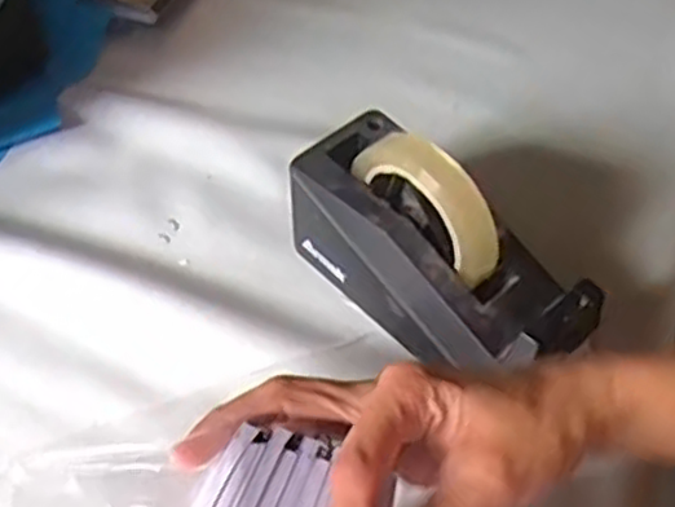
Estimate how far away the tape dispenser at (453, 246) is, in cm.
52.2
